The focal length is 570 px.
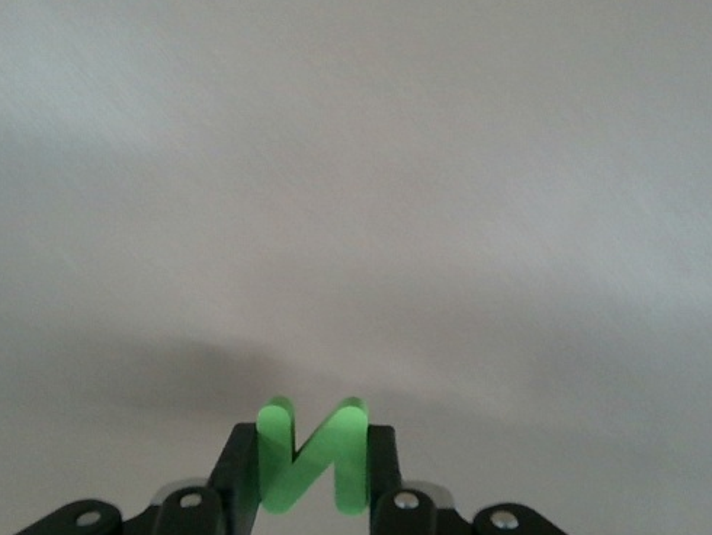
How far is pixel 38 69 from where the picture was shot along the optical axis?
0.198 meters

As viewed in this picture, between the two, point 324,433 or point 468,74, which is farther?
point 468,74

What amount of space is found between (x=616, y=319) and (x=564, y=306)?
0.022 meters

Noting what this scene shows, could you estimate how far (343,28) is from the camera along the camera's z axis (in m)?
0.204

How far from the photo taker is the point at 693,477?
0.234 metres

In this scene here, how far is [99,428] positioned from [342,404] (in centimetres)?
11.2

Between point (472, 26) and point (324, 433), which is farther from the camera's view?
point (472, 26)

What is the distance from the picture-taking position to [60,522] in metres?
0.108

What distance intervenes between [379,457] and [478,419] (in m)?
0.095

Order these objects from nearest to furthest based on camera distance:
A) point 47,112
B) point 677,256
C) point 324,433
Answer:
point 324,433 → point 47,112 → point 677,256

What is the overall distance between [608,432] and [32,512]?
230 millimetres

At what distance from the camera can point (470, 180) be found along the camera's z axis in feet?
0.702

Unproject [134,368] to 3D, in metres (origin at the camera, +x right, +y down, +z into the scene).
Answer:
(-0.084, 0.038, 0.212)

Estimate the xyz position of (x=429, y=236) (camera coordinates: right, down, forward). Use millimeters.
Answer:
(28, -12, 215)

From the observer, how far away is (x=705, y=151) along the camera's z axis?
0.219m

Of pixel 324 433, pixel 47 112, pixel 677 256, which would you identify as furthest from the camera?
pixel 677 256

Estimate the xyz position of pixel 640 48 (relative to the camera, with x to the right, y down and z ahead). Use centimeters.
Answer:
(10.8, -8.3, 21.3)

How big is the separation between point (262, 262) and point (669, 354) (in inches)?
6.55

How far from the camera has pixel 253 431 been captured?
0.508 ft

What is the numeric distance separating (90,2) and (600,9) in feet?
0.613

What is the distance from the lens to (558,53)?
0.211 meters

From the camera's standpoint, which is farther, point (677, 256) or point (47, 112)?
point (677, 256)

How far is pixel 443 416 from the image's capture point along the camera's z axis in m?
0.224
